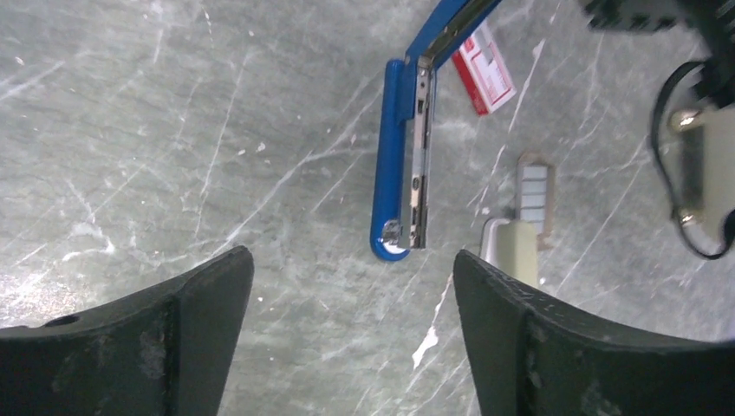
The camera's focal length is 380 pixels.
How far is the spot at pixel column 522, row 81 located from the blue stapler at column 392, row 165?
16.9 cm
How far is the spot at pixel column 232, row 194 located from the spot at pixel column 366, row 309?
13.3 cm
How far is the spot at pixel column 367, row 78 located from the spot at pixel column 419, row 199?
9.8 cm
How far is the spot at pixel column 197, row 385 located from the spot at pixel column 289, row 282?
16.1 cm
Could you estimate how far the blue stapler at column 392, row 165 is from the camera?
27.7 cm
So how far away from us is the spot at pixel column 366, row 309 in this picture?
29.2 cm
